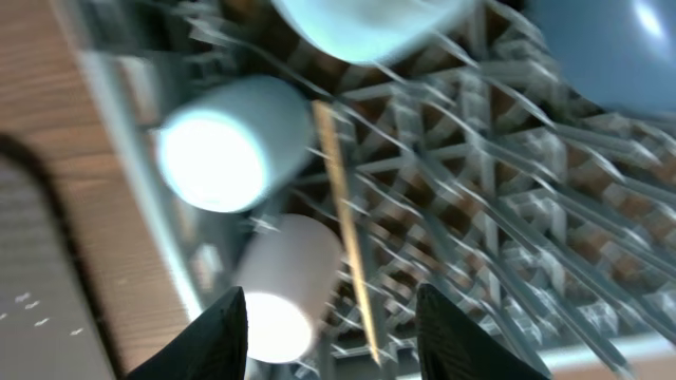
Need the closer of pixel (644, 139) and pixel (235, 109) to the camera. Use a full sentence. In this photo, of pixel (644, 139) and pixel (235, 109), the one closer to the camera is pixel (235, 109).
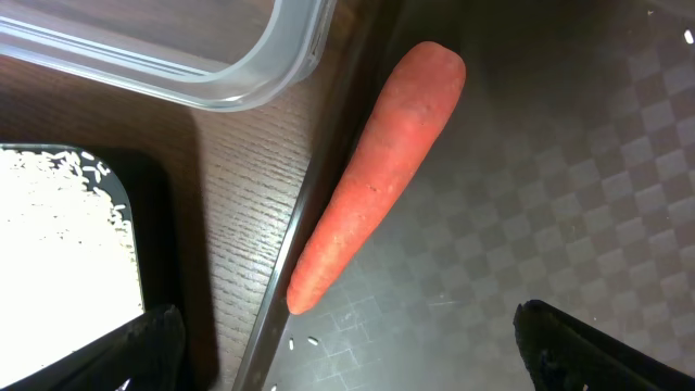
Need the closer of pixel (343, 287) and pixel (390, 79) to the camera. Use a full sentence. In this photo, of pixel (343, 287) and pixel (390, 79), the one closer to the camera is pixel (390, 79).
